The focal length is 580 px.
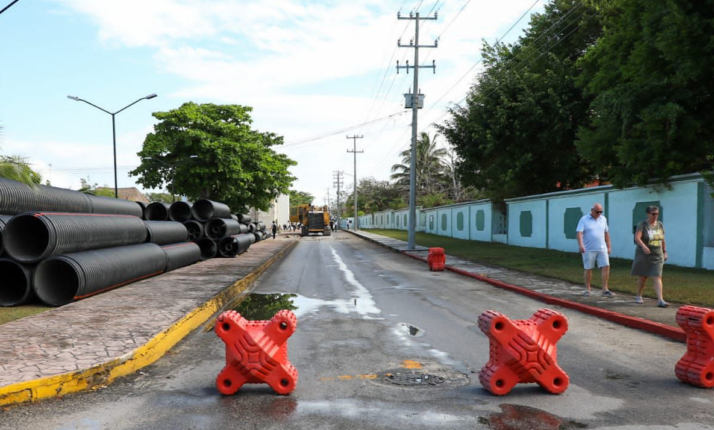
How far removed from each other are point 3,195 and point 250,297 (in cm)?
514

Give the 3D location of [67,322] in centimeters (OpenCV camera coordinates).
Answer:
(-415, 154, 810)

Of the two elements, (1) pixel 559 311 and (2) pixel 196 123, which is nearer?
(1) pixel 559 311

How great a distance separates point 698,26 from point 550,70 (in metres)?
12.2

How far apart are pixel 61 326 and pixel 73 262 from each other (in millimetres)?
2743

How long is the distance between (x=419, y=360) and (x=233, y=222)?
19.1 m

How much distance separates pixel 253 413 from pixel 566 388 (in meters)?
2.77

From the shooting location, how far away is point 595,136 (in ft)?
63.2

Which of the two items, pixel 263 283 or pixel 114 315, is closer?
pixel 114 315

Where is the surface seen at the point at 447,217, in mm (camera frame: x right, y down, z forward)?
(7173, 212, 46418)

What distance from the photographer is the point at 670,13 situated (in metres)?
15.7

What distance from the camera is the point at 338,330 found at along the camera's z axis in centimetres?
821

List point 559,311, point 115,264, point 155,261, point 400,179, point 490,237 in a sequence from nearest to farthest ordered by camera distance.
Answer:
1. point 559,311
2. point 115,264
3. point 155,261
4. point 490,237
5. point 400,179

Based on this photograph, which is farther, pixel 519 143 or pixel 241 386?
pixel 519 143

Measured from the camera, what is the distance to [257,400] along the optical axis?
5.05 metres

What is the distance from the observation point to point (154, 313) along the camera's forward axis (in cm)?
884

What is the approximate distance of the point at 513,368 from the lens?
5.12m

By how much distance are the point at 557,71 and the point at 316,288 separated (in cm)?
2005

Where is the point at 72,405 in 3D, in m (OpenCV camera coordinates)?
(-2.49, 1.66, 4.94)

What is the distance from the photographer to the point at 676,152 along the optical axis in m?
16.4

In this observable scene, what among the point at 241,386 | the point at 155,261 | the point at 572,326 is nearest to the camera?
the point at 241,386

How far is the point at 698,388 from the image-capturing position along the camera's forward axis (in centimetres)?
525

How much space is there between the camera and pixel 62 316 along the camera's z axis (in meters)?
8.64
